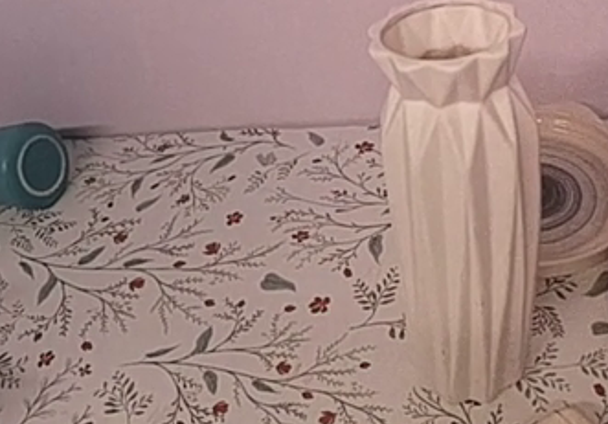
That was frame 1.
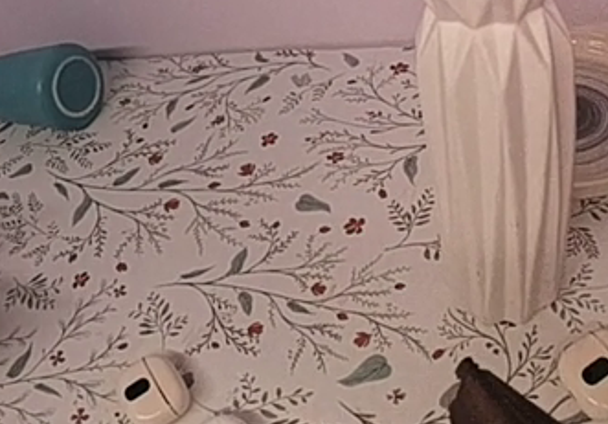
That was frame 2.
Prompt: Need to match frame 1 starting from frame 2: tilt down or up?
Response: Up.

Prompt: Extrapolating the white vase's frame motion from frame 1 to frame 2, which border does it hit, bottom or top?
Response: Top.

